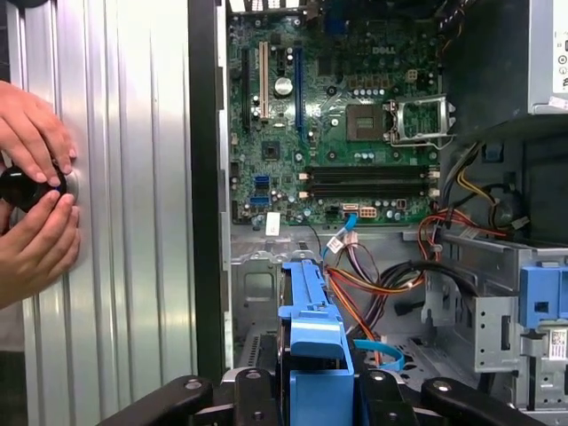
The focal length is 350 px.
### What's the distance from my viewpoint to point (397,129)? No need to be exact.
It's 40 cm away.

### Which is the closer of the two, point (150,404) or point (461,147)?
Point (150,404), I think.

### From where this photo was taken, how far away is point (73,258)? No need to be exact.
Somewhere near 42 cm.

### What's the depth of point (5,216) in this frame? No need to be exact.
Close to 39 cm.

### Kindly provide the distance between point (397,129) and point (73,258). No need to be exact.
Close to 42 cm.

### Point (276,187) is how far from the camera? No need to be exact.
About 41 cm from the camera.

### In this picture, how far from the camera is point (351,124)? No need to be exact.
Point (351,124) sits about 41 cm away.

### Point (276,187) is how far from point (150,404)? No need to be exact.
It comes to 33 cm.

